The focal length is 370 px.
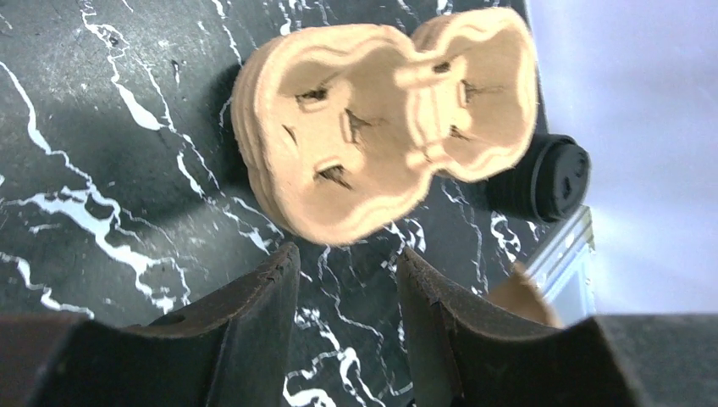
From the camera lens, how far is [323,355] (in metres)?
0.29

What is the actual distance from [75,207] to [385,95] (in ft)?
0.57

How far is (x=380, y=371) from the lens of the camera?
0.34 m

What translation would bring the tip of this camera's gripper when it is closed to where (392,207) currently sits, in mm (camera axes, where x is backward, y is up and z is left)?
(-62, 18, -25)

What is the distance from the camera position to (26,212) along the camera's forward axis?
0.559ft

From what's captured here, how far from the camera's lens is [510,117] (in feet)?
0.90

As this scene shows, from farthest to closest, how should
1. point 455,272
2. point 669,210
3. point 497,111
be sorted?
point 669,210 > point 455,272 > point 497,111

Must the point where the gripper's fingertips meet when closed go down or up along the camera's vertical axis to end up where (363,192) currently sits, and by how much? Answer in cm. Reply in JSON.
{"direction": "up", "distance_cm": 2.6}

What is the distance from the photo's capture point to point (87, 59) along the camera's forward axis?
0.17 metres

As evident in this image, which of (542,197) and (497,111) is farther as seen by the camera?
(542,197)

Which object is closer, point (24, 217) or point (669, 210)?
point (24, 217)

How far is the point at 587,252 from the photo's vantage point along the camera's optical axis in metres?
0.55

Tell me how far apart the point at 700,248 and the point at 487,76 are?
0.39 m

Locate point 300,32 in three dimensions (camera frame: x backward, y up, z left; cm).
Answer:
(-15.9, 7.6, 2.3)

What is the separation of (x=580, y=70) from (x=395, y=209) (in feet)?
1.08

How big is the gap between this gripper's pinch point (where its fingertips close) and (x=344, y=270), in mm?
142

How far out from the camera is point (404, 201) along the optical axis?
0.22m

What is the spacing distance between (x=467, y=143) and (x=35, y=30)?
0.812 feet

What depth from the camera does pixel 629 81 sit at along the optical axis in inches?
14.75

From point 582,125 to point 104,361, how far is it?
1.681ft

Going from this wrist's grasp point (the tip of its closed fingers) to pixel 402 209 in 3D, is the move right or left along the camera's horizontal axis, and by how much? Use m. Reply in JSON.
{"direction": "right", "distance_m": 0.032}

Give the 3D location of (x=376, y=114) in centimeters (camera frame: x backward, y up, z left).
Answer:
(-22.1, 5.6, -1.4)

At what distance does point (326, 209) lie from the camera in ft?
0.66

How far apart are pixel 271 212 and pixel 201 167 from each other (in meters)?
0.06

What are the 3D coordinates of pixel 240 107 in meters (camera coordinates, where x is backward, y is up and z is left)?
(-0.167, 0.045, 0.051)

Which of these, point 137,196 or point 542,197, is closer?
point 137,196

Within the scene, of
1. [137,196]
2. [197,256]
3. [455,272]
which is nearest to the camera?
[137,196]
